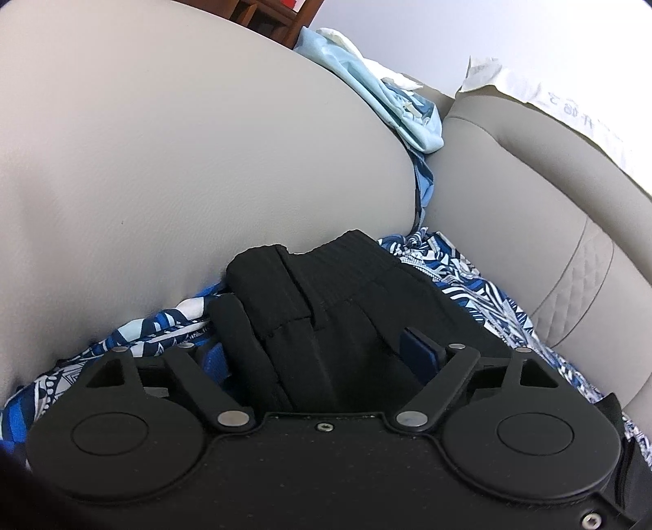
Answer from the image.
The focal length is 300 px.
(1) Please estimate how far the spot at (507, 204) lies from the spot at (69, 199). Use centimeters. A rough figure will do. Answer in a sentence.
Solution: It's about 55cm.
(2) What is the distance between the camera and the spot at (69, 199)? Use centimeters. A rough figure will do. Answer in a sentence.
Solution: It's about 8cm away.
(3) Which is nearer in depth, the spot at (155, 60) or the spot at (507, 204)? Answer in a sentence.
Solution: The spot at (155, 60) is closer to the camera.
(4) Could you estimate how far the spot at (500, 120) is from the camera? Use centimeters. A rough figure will do. Answer in a sentence.
Solution: I'd estimate 47cm.
(5) Given 20cm, is the spot at (131, 336) nearer the camera than that? Write 1 for yes and 0 for no.
Solution: 1
(6) Is the spot at (392, 27) more remote from the camera than the spot at (245, 476)? Write 1 for yes and 0 for no.
Solution: 1
(7) Please compute the straight-line distance between the spot at (245, 476) and the spot at (500, 120). Use centimeters. A rough figure will do. Tell me briefly.
Solution: About 63cm.
